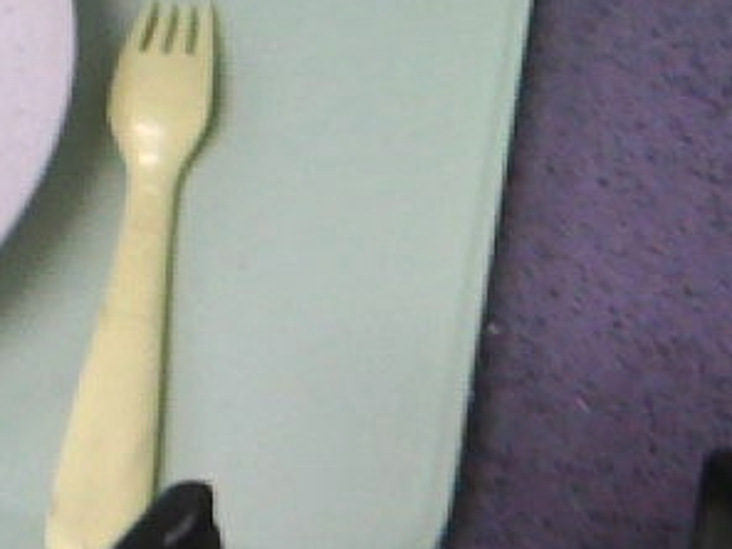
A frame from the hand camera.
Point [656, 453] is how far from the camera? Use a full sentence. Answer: From the lens, point [656, 453] is about 11.5 in away.
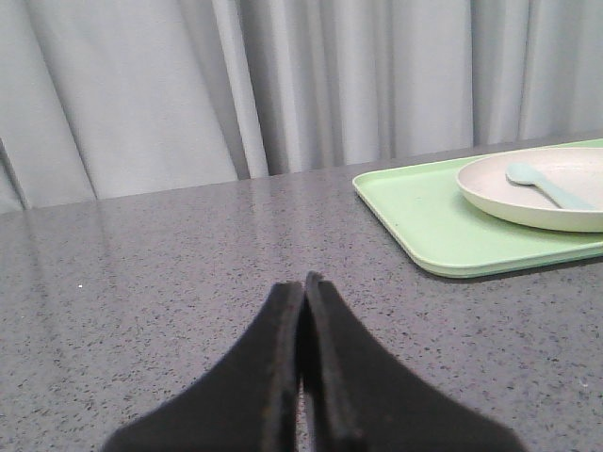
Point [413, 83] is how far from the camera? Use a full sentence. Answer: From the lens, point [413, 83] is about 25.5 in away.
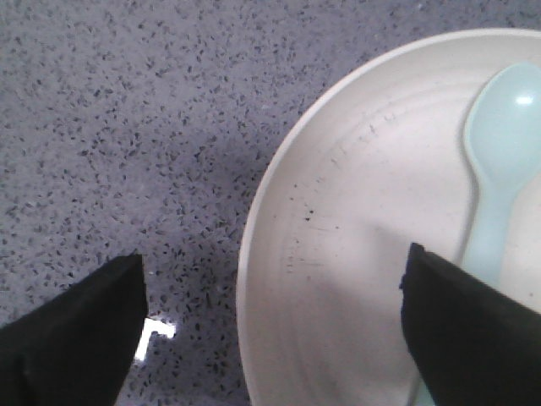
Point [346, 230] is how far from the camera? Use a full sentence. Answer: From the lens, point [346, 230] is about 6.6 in away.
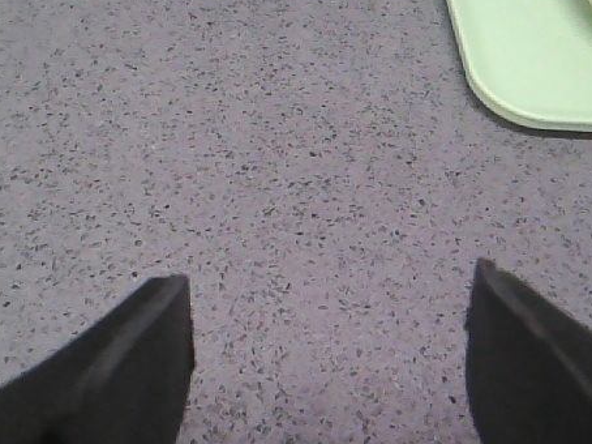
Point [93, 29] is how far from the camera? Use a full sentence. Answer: From the lens, point [93, 29] is about 12.6 in away.
